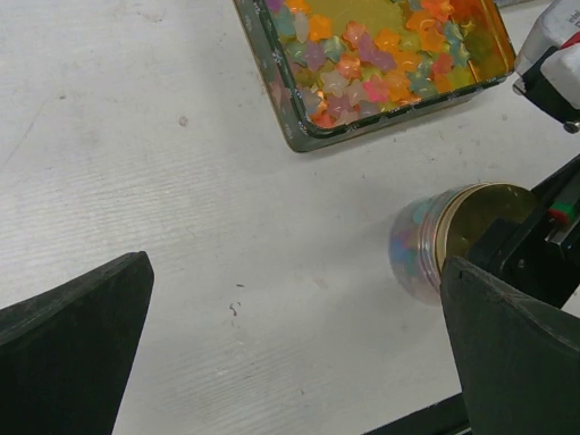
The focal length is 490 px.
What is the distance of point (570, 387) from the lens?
0.073 m

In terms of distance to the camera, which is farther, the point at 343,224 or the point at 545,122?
the point at 545,122

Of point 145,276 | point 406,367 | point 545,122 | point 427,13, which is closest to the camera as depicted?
point 145,276

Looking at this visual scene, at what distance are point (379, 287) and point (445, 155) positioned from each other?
0.118m

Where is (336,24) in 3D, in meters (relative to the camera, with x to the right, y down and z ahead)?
(0.035, -0.144, 0.362)

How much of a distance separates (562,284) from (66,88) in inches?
11.91

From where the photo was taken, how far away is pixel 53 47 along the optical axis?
31.9 centimetres

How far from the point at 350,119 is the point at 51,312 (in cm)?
28.0

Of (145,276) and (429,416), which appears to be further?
(429,416)

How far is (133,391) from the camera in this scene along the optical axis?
1.005 ft

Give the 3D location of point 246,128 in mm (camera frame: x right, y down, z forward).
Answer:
(-30, -62, 344)

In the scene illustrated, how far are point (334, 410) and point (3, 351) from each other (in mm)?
286

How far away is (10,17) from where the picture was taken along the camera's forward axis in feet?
1.034

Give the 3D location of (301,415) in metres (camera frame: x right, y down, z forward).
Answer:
(0.008, 0.132, 0.329)

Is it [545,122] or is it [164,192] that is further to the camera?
[545,122]

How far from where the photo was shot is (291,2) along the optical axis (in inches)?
13.84

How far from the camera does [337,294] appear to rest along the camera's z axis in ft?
1.131

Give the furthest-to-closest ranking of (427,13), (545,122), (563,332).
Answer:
1. (545,122)
2. (427,13)
3. (563,332)

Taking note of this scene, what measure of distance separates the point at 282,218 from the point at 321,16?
0.499 feet

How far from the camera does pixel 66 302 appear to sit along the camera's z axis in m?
0.103

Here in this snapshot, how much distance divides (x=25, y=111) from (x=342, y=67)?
0.213m

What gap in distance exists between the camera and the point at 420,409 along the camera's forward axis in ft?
1.146

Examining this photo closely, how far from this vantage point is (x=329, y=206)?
35.2 cm
